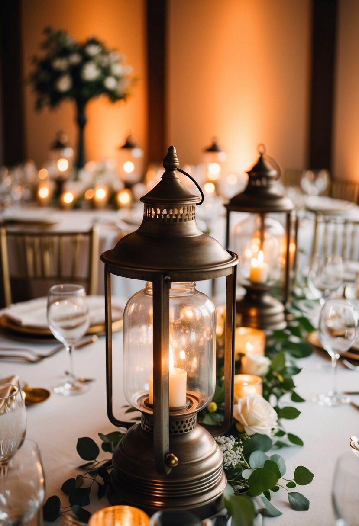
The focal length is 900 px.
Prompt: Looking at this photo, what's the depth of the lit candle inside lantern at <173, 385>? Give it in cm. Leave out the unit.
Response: 122.7

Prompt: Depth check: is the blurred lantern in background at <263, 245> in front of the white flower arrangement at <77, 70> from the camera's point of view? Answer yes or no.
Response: yes

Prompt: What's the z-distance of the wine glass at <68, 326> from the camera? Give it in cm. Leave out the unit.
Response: 152.4

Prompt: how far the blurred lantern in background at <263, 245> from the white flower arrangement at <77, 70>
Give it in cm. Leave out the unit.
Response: 221.0

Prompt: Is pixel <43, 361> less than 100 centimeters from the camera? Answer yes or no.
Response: no

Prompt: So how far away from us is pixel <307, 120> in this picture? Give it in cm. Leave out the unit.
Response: 483.6

